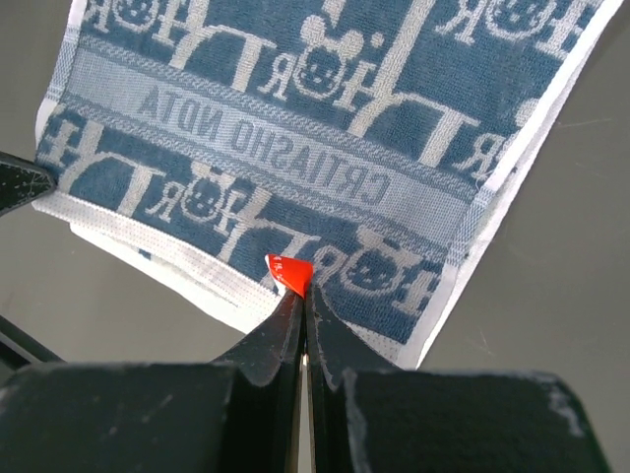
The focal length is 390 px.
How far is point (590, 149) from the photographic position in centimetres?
17.6

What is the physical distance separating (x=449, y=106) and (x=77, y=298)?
0.938 ft

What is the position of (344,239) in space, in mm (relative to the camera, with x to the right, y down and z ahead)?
(15, 0, 205)

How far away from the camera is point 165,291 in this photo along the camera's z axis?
262mm

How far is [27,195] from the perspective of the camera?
20.7 centimetres

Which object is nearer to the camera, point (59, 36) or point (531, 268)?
point (531, 268)

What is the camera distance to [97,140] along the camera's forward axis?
0.217m

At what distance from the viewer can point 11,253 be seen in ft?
0.986

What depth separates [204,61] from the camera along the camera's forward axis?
0.209m

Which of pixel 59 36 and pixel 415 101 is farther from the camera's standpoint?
pixel 59 36

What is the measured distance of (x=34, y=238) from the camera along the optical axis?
290 millimetres

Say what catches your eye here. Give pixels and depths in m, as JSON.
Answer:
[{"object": "small red tag", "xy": [289, 272], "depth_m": 0.132}]

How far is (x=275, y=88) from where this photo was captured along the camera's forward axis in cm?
20.2

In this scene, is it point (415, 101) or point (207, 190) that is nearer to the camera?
point (415, 101)

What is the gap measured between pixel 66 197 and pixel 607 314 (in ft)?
0.969

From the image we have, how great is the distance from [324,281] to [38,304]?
0.243m

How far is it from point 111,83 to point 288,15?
0.351 ft

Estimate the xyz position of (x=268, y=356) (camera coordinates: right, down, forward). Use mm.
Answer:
(-10, 24, 80)
